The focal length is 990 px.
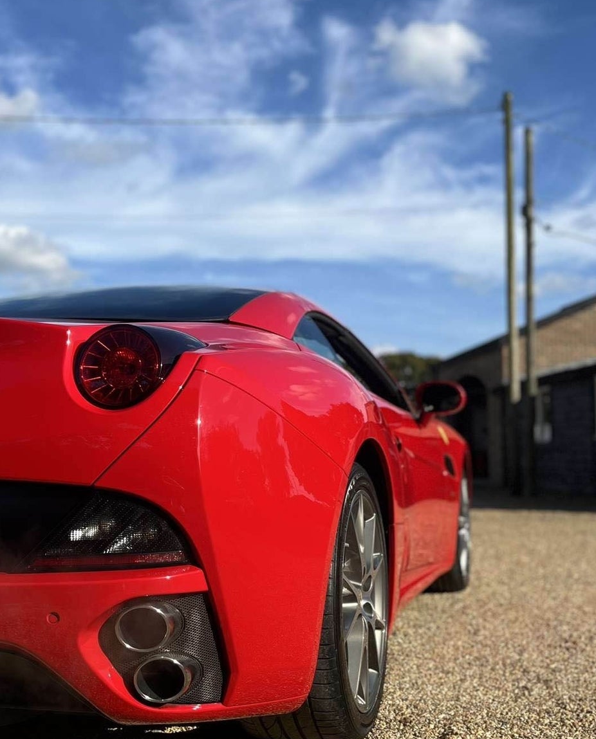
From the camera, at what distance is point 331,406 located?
265cm

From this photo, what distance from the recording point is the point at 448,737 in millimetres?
2923

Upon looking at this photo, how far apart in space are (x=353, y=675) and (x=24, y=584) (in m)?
1.06

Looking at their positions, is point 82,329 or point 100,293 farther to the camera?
point 100,293

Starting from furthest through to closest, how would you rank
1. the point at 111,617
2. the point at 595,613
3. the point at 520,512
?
the point at 520,512 → the point at 595,613 → the point at 111,617

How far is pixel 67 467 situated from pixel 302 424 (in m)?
0.63

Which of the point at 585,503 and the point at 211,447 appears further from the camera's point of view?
the point at 585,503

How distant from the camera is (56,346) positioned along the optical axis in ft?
7.06

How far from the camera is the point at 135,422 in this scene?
2087 mm

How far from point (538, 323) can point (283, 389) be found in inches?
1046

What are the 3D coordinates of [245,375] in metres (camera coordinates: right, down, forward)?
(-0.12, 0.02, 2.31)

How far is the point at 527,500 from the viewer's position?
1792 centimetres

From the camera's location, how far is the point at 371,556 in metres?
2.95

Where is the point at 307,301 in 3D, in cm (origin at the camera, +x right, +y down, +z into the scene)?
(3, -23, 330)

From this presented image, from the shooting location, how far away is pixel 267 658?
2259 millimetres

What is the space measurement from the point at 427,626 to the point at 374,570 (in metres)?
1.76

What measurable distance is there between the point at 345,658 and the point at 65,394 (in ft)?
3.38

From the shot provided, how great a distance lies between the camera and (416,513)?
372cm

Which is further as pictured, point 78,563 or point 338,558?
point 338,558

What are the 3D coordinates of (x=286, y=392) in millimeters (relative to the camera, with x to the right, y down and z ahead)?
(-29, 56, 2432)

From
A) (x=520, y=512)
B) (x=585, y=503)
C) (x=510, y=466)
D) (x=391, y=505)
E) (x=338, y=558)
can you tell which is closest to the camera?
(x=338, y=558)

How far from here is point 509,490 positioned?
2082cm

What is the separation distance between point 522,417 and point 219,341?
19.1 meters
